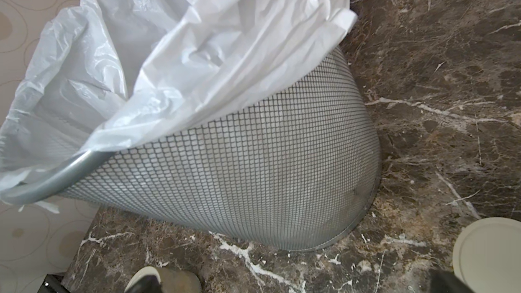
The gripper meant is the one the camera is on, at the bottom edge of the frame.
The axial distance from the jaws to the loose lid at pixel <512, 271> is 3.9 in.
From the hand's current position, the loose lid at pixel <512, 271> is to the right.
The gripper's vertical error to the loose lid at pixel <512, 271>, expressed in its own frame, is 4.6 in down.
